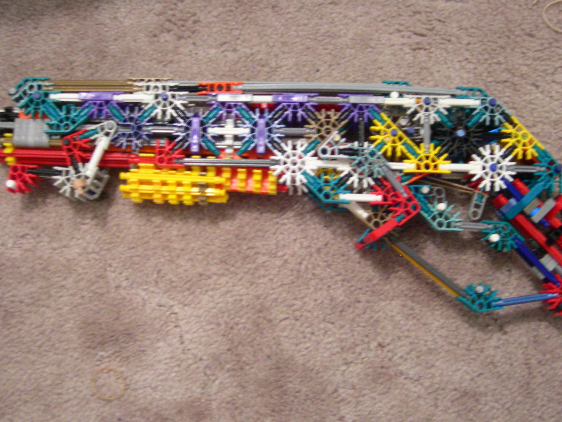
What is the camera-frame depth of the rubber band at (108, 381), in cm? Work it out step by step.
Edges: (91, 384), (125, 384)
Actual size parallel to the image plane ≈ 2.9 cm
Apparent size = 125 - 91 = 34 px
Focal length ≈ 820 px
Depth = focal length × actual size / apparent size = 820 × 2.9 / 34 = 69.9 cm
